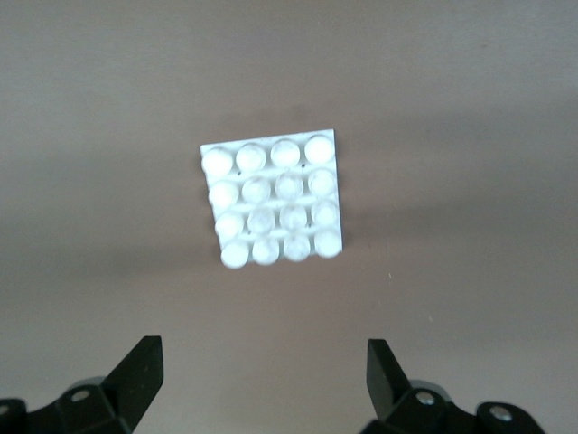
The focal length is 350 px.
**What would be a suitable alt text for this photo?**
A white square covered in round bumps lies on a plain brownish-grey surface beyond two black gripper fingers.

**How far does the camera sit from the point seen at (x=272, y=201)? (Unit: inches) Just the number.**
13.8

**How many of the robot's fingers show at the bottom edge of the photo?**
Two fingers show at the bottom edge.

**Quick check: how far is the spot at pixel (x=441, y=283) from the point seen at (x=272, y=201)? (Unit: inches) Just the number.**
8.4

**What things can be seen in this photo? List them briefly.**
White square with round bumps, two black gripper fingers, plain surface

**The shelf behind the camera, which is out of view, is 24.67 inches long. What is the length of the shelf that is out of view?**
24.67 inches

